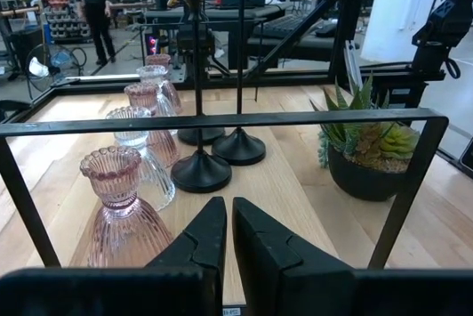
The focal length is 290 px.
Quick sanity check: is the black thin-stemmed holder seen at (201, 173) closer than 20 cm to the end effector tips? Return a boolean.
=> False
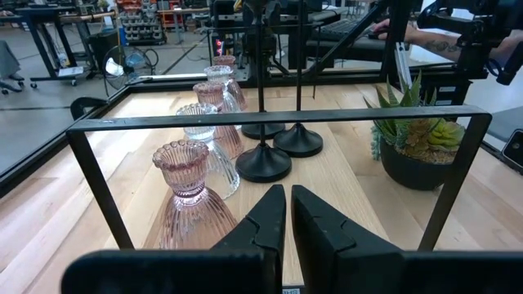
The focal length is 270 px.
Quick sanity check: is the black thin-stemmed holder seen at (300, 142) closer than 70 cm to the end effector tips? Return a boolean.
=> True
